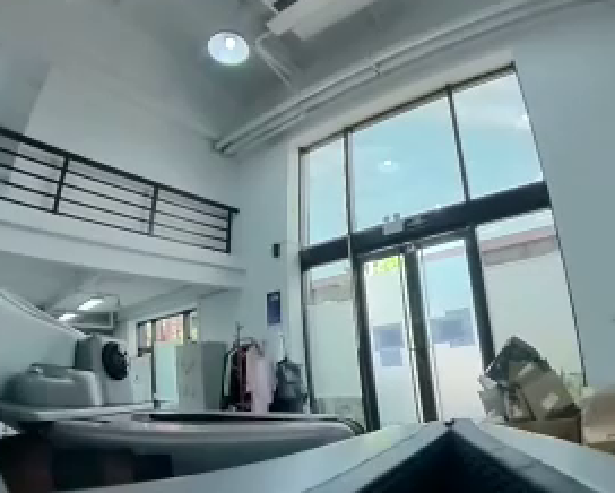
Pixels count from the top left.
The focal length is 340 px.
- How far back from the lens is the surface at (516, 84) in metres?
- ~3.32m
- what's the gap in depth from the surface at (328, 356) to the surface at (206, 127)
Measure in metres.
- ~1.32m
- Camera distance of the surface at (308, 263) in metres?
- ~5.00m
